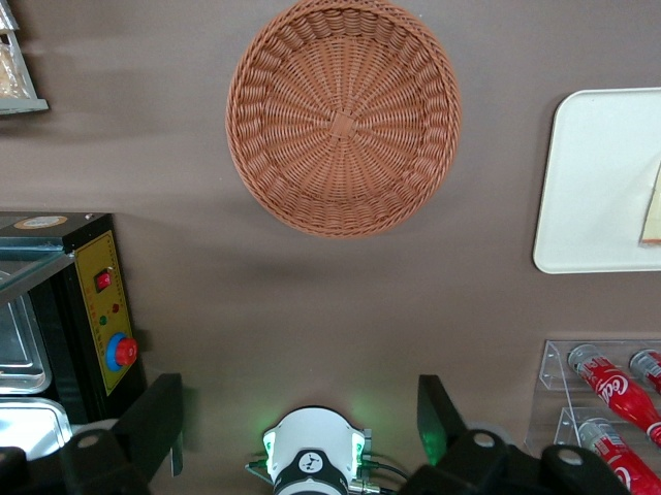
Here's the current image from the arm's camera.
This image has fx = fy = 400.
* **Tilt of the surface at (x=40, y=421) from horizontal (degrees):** 2 deg
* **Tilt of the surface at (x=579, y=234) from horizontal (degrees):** 0 deg
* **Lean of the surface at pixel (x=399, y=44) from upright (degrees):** 34 deg
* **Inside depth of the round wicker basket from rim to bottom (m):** 0.045 meters
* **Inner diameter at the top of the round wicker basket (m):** 0.275 meters
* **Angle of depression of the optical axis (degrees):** 69 deg
